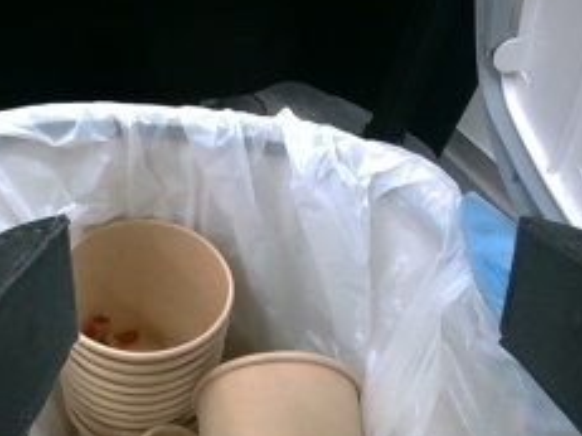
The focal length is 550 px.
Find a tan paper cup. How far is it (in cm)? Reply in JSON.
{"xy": [278, 417], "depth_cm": 20.0}
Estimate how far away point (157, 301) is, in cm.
26.0
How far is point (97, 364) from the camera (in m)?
0.203
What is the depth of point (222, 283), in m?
0.233
